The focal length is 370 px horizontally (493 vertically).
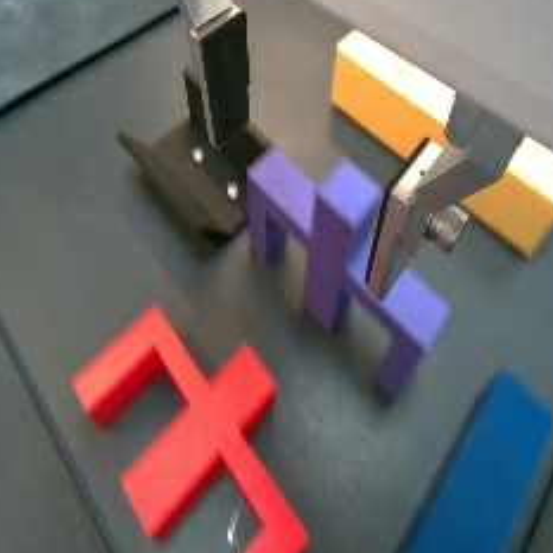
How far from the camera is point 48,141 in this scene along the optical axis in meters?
0.384

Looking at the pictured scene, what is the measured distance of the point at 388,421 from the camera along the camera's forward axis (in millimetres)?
269

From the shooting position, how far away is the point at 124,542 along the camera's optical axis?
0.234 metres

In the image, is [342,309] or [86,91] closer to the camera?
[342,309]

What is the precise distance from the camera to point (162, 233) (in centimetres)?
33.6

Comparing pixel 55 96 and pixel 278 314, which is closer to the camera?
pixel 278 314

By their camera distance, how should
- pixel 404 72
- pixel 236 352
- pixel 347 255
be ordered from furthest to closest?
pixel 404 72, pixel 236 352, pixel 347 255

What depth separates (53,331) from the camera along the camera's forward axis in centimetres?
29.4

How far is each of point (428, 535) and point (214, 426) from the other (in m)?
0.133

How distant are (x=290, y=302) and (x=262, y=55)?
26.6 centimetres

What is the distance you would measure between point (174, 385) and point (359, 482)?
0.142 meters

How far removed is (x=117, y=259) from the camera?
32.4cm

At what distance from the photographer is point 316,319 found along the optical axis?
0.303 meters

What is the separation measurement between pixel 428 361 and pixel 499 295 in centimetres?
8.6

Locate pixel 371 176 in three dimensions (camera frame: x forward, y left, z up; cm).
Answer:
(37.1, -9.6, 7.5)

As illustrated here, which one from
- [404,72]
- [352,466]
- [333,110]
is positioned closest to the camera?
[352,466]

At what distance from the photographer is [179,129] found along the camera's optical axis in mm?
387

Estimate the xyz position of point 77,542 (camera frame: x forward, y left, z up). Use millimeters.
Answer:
(219, 118, -118)

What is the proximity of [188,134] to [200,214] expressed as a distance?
0.338 ft

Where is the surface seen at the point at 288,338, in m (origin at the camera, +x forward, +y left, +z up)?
(0.295, -0.009, -0.037)

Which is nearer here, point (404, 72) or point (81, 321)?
point (81, 321)

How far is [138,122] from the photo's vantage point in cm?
39.9

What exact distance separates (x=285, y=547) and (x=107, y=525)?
0.386 ft
